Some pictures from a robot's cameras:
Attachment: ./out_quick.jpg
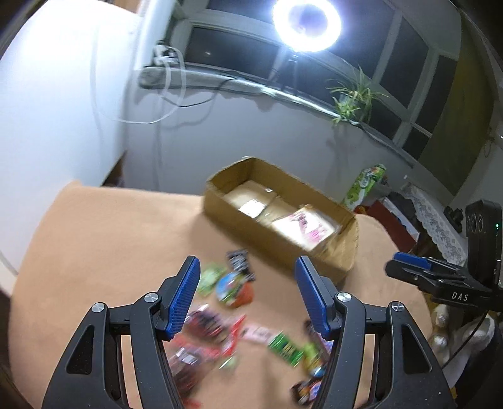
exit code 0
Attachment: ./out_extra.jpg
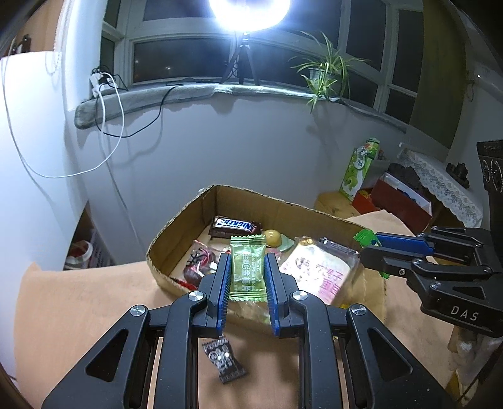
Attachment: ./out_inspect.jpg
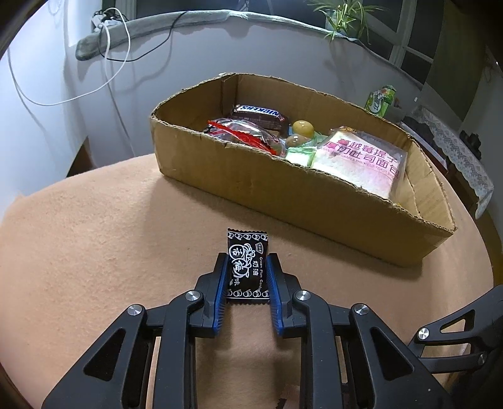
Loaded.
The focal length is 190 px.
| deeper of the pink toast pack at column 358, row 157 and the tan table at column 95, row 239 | The pink toast pack |
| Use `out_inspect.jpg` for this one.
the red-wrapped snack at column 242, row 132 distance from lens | 12.3 cm |
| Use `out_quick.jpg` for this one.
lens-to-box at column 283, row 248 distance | 26.5 cm |
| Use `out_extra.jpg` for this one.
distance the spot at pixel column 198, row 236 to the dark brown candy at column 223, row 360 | 17.8 cm |
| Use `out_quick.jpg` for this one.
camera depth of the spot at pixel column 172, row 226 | 28.6 cm |
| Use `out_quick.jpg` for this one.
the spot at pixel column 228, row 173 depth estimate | 35.0 cm |
